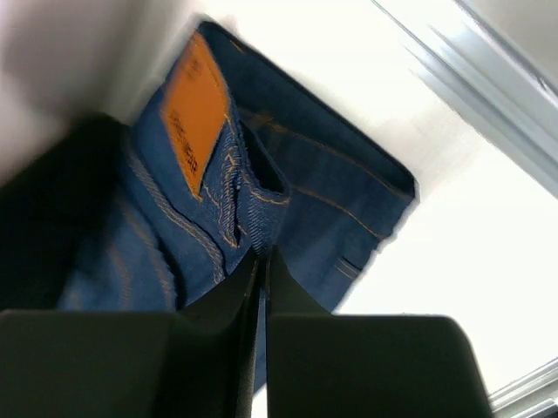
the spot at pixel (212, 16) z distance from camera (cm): 23
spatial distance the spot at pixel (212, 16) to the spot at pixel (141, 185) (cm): 13
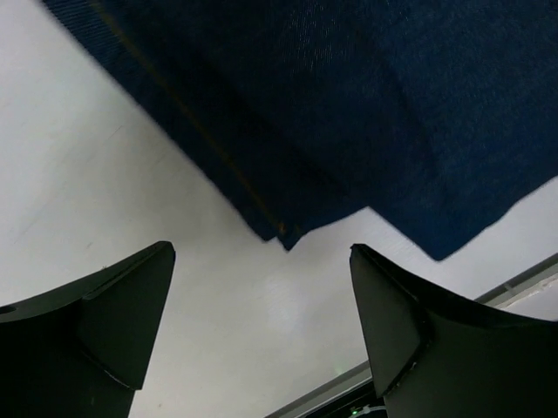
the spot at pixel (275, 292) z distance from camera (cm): 25
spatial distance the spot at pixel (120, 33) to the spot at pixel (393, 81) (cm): 11
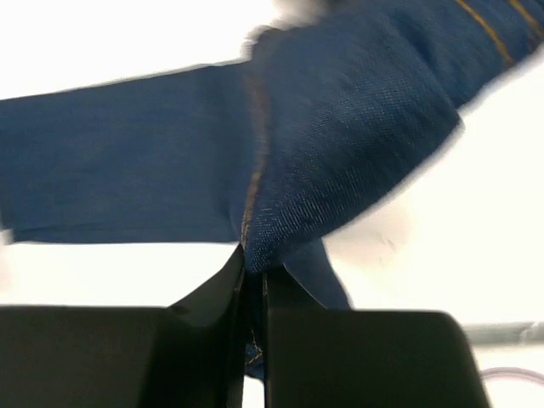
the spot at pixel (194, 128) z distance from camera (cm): 39
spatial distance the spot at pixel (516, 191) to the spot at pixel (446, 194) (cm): 8
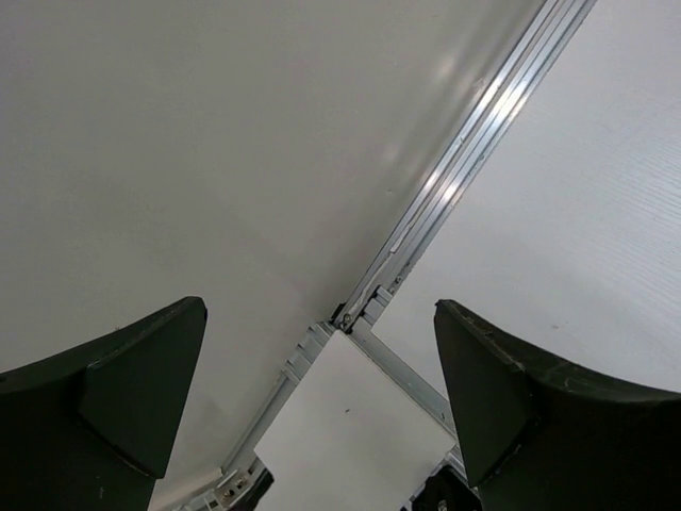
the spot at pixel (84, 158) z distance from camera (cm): 24
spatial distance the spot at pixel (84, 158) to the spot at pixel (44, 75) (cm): 5
